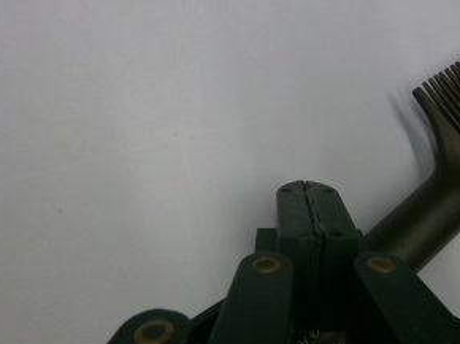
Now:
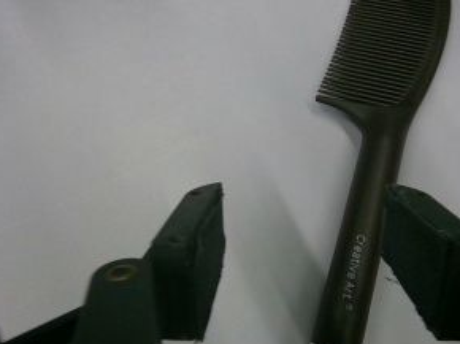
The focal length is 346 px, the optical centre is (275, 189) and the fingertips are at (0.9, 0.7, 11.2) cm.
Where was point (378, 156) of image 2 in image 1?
[434, 207]
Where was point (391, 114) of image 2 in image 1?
out of view
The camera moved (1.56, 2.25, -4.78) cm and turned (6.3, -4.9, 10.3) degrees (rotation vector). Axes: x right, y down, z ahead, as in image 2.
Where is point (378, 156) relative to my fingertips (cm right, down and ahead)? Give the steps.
Same point in image 1: (434, 207)
Lens distortion: small
Without the rotation = (434, 207) rotated by (-6.3, 4.9, -10.3) degrees = (477, 214)
Parallax in x = 477 - 378 = 99 px
Pixels from centre = 477 - 275 = 202 px
Depth = (focal length * move right - pixels from centre * move ahead) / parallax = (346 * 1.56 - 202 * (-4.78)) / 99 = (539.76 - (-965.56)) / 99 = 1505.32 / 99 = 15.2 cm
Right of the camera = (x - centre x) * depth / focal length = (378 - 275) * 15.2 / 346 = 4.5 cm
Down from the camera = (y - centre y) * depth / focal length = (156 - 189) * 15.2 / 346 = -1.4 cm
From the fingertips = (right, down, depth) - fingertips = (4.5, -1.4, 15.2) - (0.9, 0.7, 11.2) = (3.6, -2.1, 4.0) cm
Between the fingers? no
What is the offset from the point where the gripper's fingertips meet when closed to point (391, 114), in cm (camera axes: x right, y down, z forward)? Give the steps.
Same point in image 1: out of view, so can't triangulate
Estimated depth ≈ 15.4 cm
Right of the camera = (x - centre x) * depth / focal length = (391 - 275) * 15.4 / 346 = 5.2 cm
Down from the camera = (y - centre y) * depth / focal length = (114 - 189) * 15.4 / 346 = -3.3 cm
From the fingertips = (right, down, depth) - fingertips = (5.2, -3.3, 15.4) - (0.9, 0.7, 11.2) = (4.3, -4.0, 4.2) cm
Between the fingers? no
